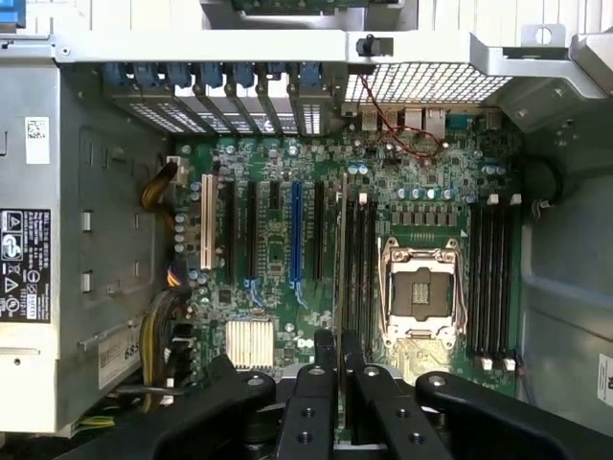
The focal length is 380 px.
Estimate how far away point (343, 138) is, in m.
0.348
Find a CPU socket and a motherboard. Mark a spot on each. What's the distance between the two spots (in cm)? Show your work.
CPU socket: at (418, 277), depth ≈ 34.5 cm
Motherboard: at (337, 232), depth ≈ 34.6 cm
Offset in the image plane ≈ 8.4 cm
Depth offset = 34.6 - 34.5 = 0.1 cm
Total distance = √(offset in the image plane² + depth offset²) = √(8.4² + 0.1²) = 8.4 cm
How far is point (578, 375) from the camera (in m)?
0.266
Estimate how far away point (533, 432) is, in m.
0.079
